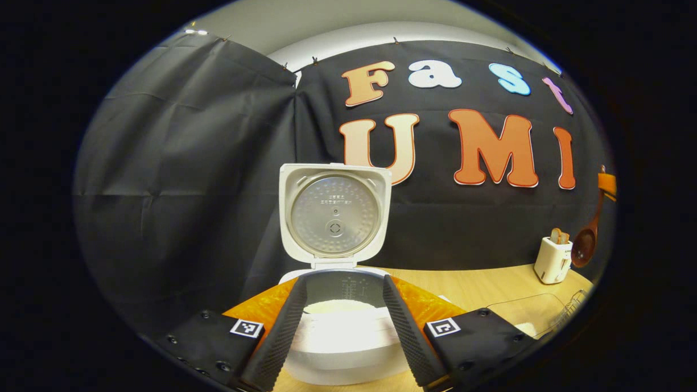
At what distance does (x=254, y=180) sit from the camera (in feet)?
2.34

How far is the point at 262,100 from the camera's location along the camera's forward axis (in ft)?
2.59

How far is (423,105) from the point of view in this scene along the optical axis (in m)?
0.63

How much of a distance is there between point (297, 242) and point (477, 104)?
85.6 cm

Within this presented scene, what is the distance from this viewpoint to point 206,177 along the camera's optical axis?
0.51 metres

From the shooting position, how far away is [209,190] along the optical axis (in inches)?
20.27

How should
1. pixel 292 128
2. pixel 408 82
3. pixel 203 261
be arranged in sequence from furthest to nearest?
pixel 292 128, pixel 408 82, pixel 203 261

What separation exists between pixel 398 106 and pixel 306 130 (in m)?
0.54

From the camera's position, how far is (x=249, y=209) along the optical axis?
2.222 ft

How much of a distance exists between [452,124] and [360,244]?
60.4 cm

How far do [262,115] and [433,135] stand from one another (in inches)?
32.32

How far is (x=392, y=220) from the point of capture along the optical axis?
697 millimetres

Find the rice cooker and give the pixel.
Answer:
(343, 335)

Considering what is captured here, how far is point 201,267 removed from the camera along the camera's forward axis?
45.2cm

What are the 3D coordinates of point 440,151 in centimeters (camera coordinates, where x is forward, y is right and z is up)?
(60.0, 34.2, 19.2)

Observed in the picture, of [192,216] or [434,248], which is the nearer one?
[192,216]

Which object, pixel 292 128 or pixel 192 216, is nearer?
pixel 192 216

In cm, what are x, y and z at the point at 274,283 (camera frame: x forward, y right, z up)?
(69.6, -33.8, -45.5)
